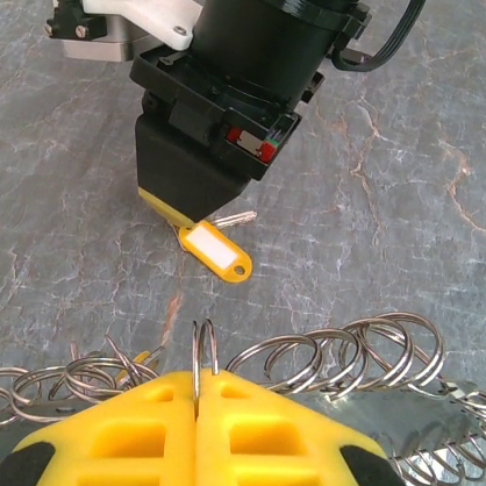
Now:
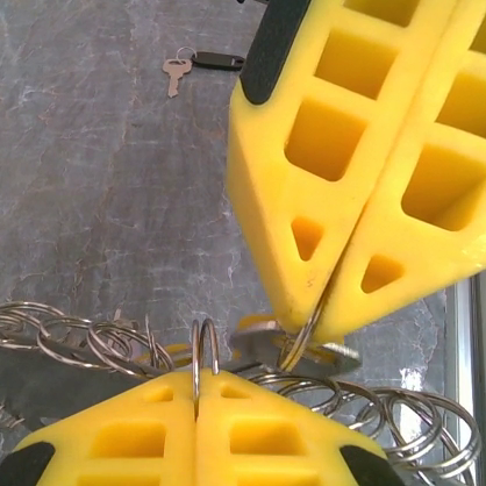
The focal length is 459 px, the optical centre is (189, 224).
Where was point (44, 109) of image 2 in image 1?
hidden
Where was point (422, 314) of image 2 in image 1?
out of view
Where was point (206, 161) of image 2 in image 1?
[325, 151]
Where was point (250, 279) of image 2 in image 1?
[358, 276]
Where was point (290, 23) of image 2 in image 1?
moved
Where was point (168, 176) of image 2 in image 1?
[285, 157]
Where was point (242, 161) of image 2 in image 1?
moved
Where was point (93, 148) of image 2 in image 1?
hidden
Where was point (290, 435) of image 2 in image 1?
on the gripper
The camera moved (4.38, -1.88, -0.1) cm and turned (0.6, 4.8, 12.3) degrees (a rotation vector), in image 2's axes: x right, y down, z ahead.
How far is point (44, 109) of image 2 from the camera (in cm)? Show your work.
Same point in image 1: hidden, so can't triangulate
Estimated depth ~ 36.7 cm
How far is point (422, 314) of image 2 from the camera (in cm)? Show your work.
Same point in image 1: out of view, so can't triangulate
Estimated depth ~ 25.8 cm
